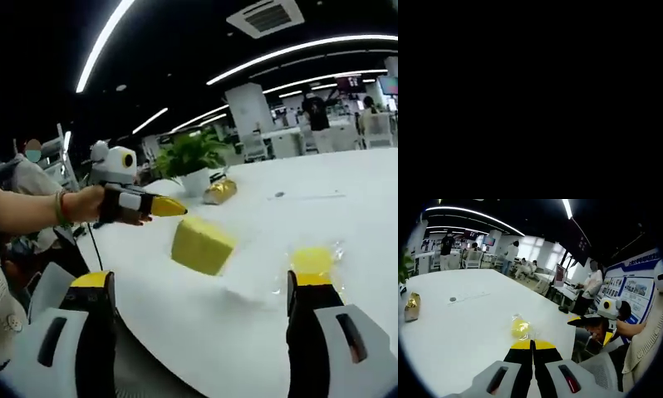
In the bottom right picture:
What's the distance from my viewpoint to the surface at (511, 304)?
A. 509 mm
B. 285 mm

A

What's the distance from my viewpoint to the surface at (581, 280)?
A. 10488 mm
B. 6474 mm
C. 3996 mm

C

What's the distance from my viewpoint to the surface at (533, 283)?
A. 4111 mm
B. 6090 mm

A

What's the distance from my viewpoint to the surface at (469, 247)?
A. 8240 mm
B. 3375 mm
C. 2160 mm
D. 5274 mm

C

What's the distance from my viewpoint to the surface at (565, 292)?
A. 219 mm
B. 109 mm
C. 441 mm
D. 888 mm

D

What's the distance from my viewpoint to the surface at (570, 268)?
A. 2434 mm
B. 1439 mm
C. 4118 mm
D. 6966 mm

C

